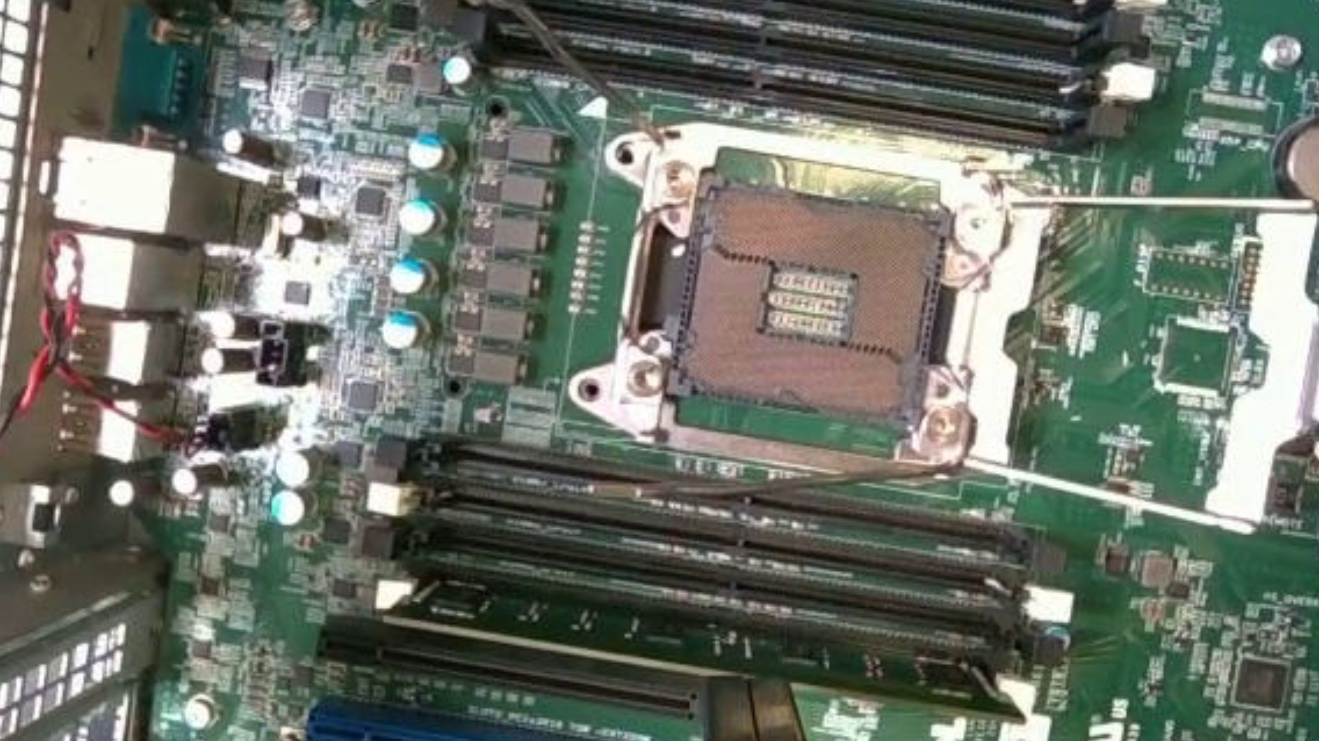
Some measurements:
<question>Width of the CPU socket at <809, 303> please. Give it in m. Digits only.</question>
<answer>0.059</answer>
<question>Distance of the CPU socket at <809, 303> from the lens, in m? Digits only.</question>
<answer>0.216</answer>
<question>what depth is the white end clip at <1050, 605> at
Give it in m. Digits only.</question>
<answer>0.200</answer>
